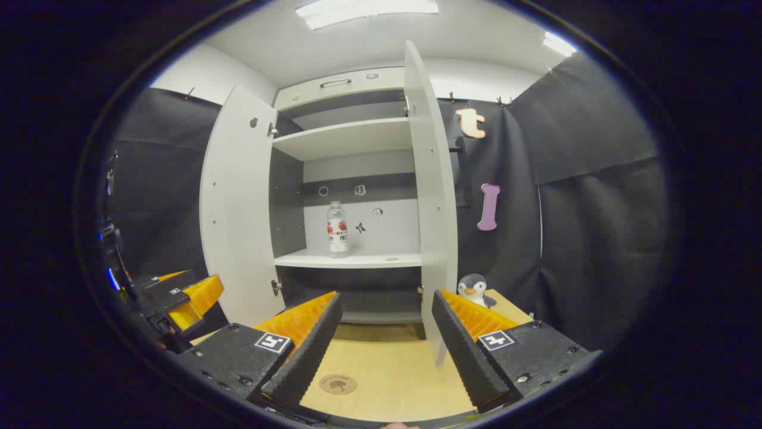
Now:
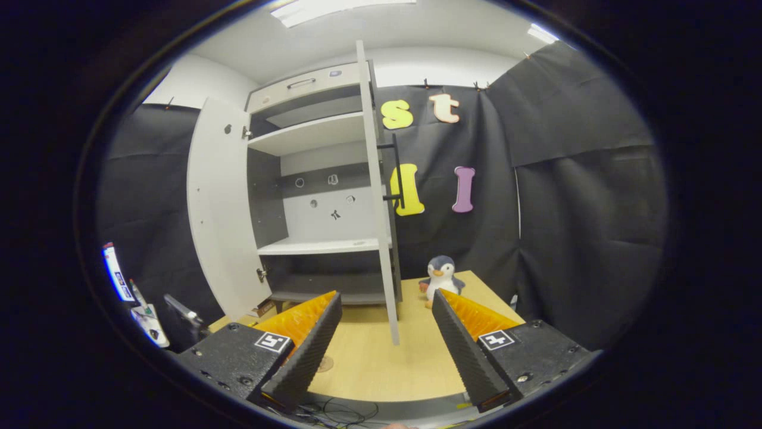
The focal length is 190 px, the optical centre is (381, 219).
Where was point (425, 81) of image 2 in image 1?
[451, 94]
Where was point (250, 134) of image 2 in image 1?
[276, 132]
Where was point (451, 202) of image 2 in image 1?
[476, 220]
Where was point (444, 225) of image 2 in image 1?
[467, 244]
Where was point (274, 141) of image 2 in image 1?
[301, 142]
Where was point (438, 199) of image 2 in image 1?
[462, 217]
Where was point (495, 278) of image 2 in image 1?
[514, 297]
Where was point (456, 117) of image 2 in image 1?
[482, 132]
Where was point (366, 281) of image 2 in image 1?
[392, 299]
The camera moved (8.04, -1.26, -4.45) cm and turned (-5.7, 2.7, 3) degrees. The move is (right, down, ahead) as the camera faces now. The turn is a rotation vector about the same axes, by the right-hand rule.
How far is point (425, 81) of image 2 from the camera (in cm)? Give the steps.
Same point in image 1: (451, 94)
Lens distortion: too large to triangulate
Depth: about 94.2 cm
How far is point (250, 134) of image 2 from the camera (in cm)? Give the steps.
Same point in image 1: (276, 132)
Lens distortion: too large to triangulate
Depth: about 52.7 cm
